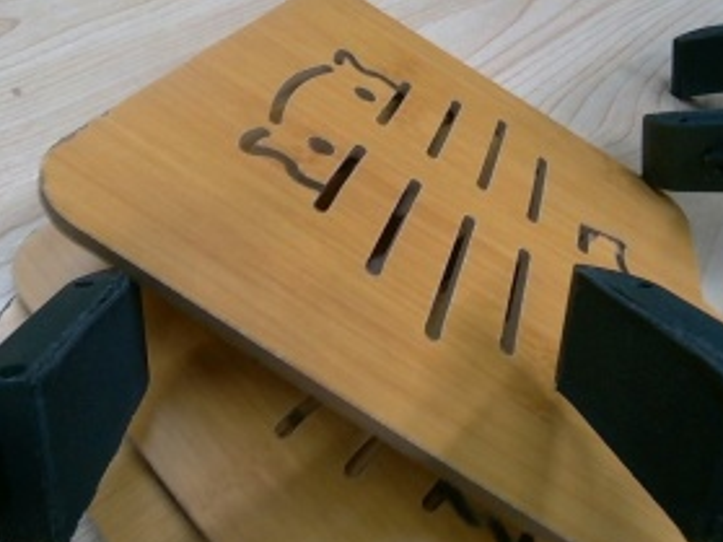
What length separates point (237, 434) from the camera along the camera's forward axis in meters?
0.111

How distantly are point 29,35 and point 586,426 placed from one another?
0.170m

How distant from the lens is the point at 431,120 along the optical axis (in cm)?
14.9

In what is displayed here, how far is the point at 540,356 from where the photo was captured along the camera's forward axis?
10.2 centimetres

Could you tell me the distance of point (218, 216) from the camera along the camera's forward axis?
0.289ft

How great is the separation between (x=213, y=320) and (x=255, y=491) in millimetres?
47

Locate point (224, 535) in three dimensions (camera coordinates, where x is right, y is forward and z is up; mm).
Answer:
(-26, 102, -49)

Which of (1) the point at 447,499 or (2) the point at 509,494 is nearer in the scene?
(2) the point at 509,494

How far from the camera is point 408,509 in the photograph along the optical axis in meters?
0.115

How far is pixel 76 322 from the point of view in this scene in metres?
0.068

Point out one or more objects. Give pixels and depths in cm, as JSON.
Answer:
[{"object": "top board", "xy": [330, 216], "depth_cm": 9.9}]

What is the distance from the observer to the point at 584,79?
0.736 ft

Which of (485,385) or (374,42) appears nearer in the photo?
(485,385)

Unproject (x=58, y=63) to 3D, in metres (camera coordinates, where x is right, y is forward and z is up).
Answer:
(-0.085, 0.149, 0.059)

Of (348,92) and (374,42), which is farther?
(374,42)

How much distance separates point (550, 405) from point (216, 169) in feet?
0.222

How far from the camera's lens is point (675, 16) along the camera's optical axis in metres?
0.272

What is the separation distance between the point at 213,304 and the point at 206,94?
4.6 cm
